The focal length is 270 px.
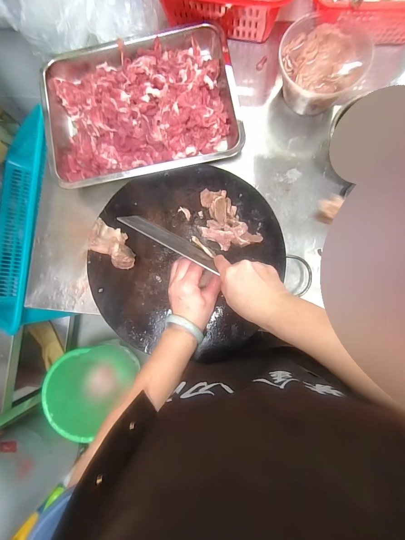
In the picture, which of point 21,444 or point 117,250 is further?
point 21,444

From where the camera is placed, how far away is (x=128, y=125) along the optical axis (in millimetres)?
457

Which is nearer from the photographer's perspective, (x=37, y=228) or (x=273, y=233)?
(x=273, y=233)

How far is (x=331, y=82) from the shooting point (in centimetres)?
44.1

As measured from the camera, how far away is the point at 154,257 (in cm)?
47.6

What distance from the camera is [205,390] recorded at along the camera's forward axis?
287 millimetres

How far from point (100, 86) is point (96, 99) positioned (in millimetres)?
23

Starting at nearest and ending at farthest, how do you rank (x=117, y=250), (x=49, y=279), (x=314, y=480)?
1. (x=314, y=480)
2. (x=117, y=250)
3. (x=49, y=279)

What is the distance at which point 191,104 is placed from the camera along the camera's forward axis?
48.1 cm

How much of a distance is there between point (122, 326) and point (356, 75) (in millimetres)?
553

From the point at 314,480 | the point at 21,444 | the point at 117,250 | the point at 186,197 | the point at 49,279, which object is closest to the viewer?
the point at 314,480

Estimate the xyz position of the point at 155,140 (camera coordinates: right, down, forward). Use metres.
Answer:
(-0.080, -0.223, 0.473)

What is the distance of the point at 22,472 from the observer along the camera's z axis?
3.045 ft

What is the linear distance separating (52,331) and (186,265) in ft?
3.299

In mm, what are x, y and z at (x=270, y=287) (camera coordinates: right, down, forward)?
(84, 22, 339)

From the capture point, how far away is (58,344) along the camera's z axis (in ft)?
3.857

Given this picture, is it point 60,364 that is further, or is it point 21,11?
point 60,364

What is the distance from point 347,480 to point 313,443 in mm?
27

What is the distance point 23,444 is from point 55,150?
3.294ft

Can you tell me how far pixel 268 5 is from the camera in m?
0.436

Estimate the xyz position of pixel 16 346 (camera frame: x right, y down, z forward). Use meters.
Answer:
(-0.614, 0.253, 0.908)

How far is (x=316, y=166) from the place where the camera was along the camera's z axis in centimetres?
49.7

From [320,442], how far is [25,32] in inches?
30.30
